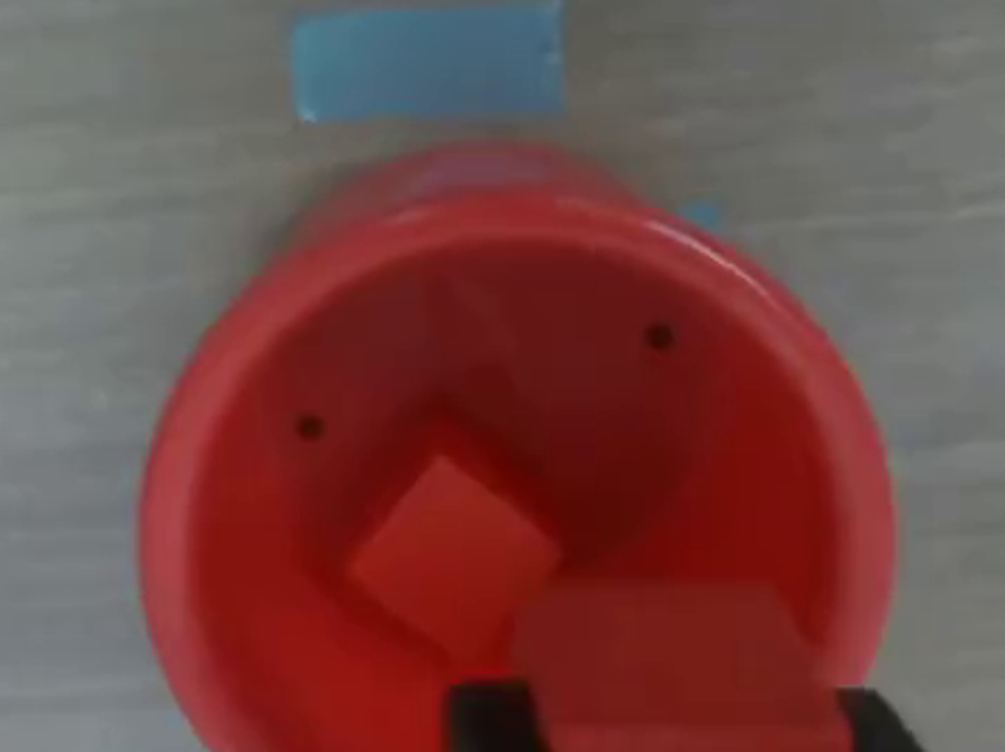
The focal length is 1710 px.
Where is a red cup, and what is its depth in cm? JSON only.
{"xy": [503, 380], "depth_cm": 28.1}
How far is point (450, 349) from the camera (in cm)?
28.0
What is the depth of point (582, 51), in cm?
27.7
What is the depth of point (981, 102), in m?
0.28
